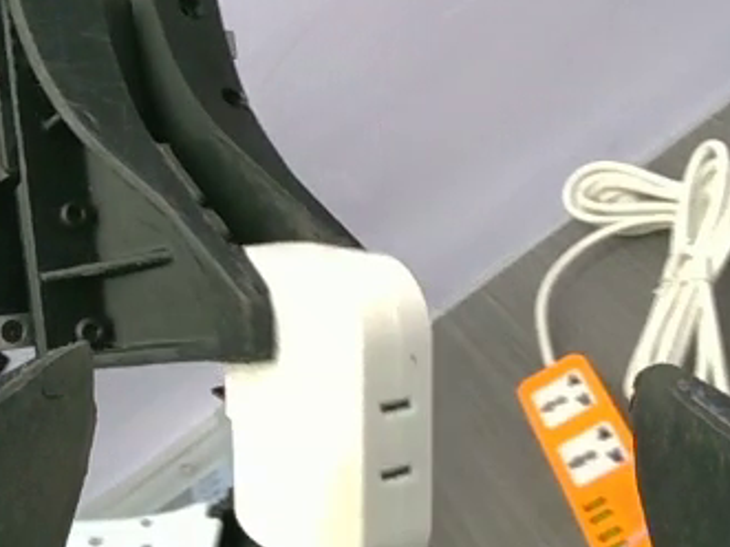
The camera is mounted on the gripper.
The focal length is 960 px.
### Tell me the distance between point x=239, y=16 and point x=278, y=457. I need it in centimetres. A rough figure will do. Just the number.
53

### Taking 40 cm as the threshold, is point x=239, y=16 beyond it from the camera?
Yes

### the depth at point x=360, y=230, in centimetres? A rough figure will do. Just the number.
79

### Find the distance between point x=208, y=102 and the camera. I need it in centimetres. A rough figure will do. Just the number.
24

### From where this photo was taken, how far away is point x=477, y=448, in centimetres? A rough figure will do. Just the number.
64

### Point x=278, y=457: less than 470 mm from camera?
Yes

